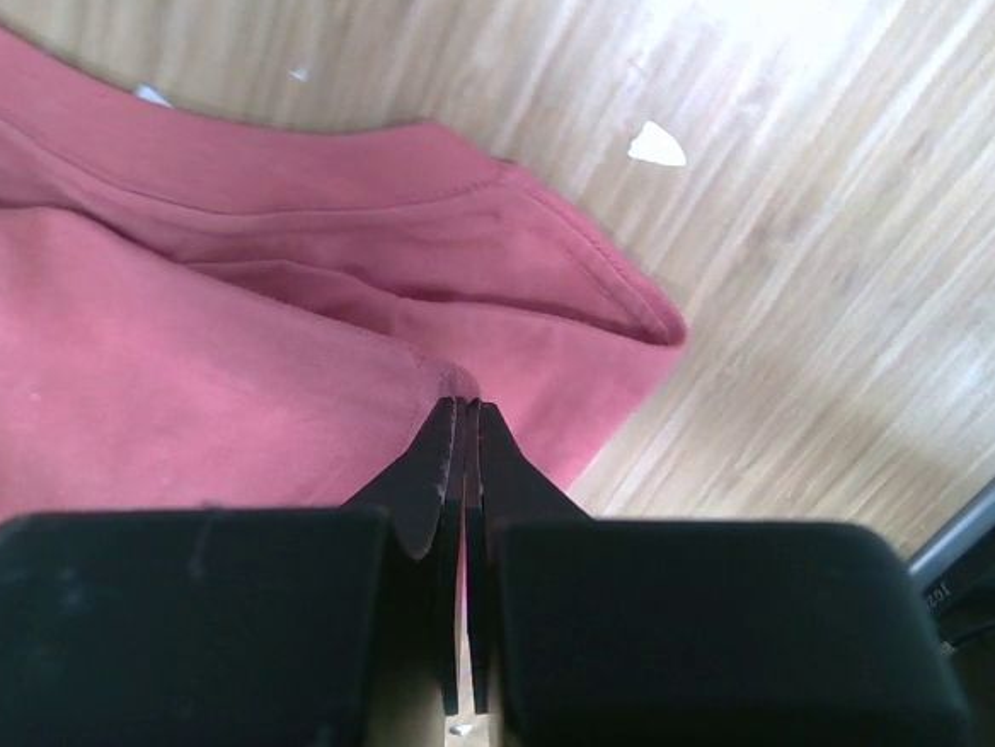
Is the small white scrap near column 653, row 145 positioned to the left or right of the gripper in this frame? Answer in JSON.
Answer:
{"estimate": "right"}
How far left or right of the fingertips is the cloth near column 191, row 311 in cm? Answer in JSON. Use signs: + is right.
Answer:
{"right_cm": -8}
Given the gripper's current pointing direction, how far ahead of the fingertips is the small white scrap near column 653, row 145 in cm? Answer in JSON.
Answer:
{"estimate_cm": 6}
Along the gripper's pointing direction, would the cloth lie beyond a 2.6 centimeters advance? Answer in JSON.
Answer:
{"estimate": true}
